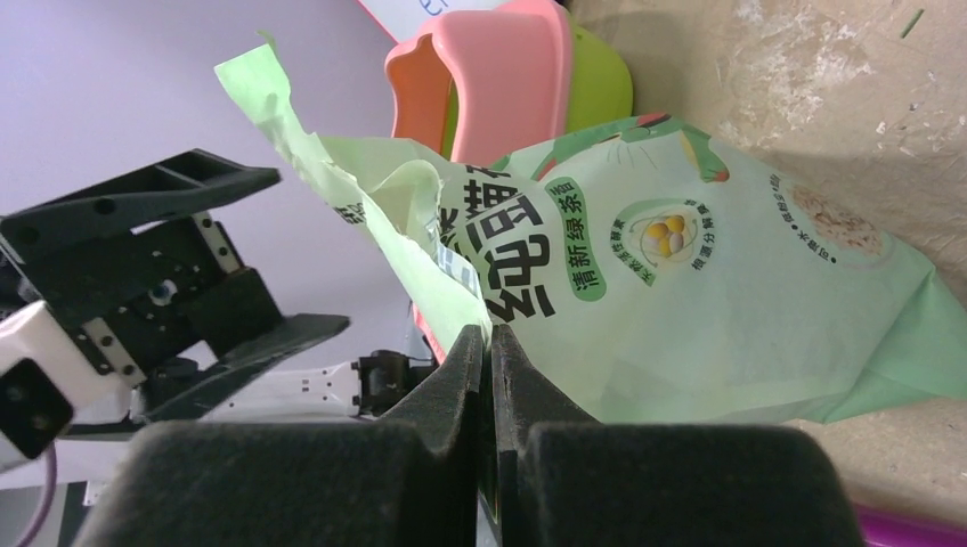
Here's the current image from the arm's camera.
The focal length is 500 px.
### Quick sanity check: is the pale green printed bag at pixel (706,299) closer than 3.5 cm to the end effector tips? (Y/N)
N

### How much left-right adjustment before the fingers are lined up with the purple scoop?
right by 16.3 cm

